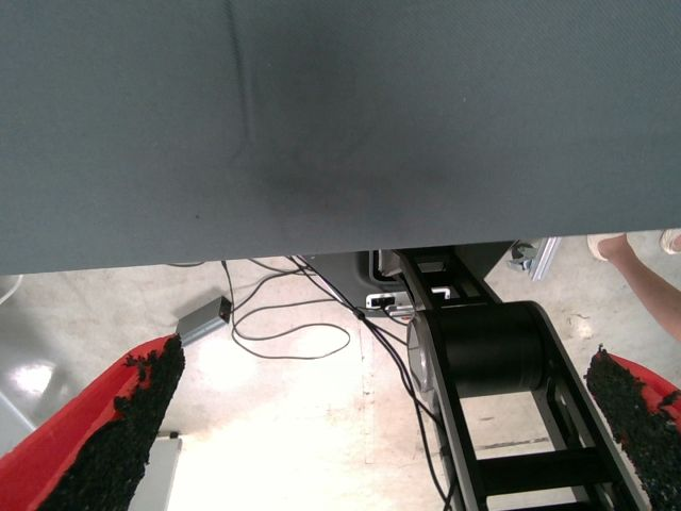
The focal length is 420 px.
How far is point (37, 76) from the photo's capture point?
0.552 ft

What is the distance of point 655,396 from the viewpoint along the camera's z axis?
7.7 centimetres

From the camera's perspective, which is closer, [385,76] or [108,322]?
[385,76]

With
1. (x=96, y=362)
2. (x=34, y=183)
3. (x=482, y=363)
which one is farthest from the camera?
(x=96, y=362)

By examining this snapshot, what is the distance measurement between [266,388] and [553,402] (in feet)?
4.955

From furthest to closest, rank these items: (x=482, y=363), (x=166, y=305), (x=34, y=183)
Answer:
(x=166, y=305), (x=482, y=363), (x=34, y=183)

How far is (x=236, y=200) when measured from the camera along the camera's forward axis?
0.212 metres

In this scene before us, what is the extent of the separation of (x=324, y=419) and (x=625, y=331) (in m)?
1.439

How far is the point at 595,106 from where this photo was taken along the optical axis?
0.652ft

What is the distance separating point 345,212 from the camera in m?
0.223

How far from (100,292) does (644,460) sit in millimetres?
1621

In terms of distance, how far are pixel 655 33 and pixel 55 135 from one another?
0.269m

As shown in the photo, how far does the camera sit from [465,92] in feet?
0.619

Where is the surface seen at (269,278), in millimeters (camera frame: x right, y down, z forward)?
(-270, 61, 1444)

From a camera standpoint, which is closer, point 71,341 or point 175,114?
point 175,114

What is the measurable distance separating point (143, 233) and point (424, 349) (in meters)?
0.405

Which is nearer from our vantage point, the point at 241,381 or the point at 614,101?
the point at 614,101

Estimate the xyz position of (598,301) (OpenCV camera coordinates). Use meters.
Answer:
(1.020, 0.167, 1.675)

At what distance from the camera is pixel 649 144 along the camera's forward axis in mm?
213

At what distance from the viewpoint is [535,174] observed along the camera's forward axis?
0.717 ft

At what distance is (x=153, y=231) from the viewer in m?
0.219

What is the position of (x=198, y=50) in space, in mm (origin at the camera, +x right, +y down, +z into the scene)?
(-61, -86, 168)

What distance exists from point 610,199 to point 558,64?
90mm
